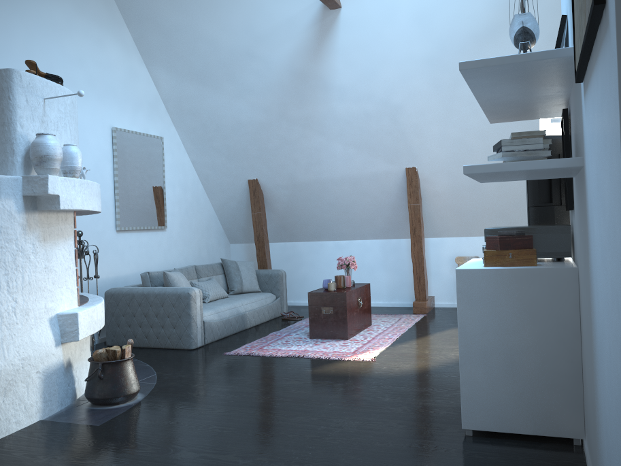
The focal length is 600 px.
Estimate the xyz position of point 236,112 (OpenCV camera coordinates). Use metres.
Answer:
(-0.95, -1.54, 7.67)

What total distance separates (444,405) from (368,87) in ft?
13.6

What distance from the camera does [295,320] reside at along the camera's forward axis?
7.61 metres

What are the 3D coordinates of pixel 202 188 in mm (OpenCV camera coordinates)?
(-1564, -640, 8704)

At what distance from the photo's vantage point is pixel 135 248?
7242 mm

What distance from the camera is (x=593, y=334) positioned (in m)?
2.27

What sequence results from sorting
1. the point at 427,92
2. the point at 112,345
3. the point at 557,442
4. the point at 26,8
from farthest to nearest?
the point at 427,92, the point at 112,345, the point at 26,8, the point at 557,442

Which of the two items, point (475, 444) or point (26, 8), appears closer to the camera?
point (475, 444)

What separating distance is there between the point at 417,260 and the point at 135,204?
11.8 ft

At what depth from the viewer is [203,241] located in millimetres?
8674

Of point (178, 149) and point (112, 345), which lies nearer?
point (112, 345)

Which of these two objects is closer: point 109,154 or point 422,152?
point 109,154

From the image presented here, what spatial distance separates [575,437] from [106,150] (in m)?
5.56

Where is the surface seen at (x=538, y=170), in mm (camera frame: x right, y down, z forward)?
(950, -261, 2519)

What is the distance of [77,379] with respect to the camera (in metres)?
4.42

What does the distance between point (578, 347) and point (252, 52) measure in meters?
5.18

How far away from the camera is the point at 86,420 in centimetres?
390

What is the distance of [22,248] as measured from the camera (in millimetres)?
3923

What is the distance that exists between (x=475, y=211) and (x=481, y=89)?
5021 millimetres

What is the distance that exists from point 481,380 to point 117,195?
494 centimetres

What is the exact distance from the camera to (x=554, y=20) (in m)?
5.95

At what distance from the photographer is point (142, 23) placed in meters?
7.13

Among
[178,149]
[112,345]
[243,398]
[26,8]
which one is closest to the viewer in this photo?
[243,398]
